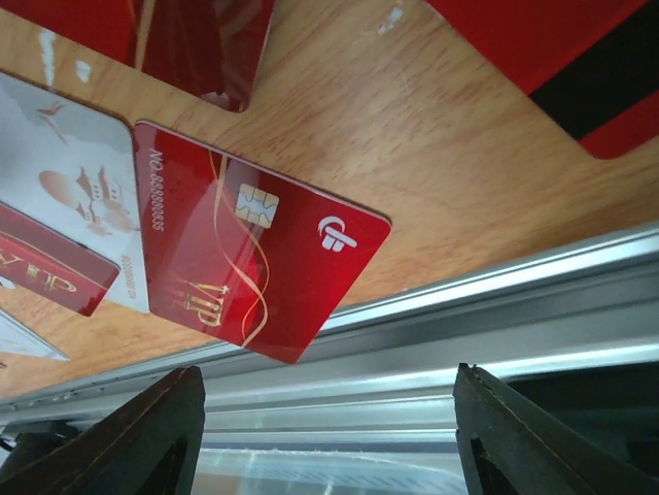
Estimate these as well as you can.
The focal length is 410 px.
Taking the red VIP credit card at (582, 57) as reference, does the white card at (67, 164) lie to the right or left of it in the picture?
left

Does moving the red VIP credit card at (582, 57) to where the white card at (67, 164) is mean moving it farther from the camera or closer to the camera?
farther

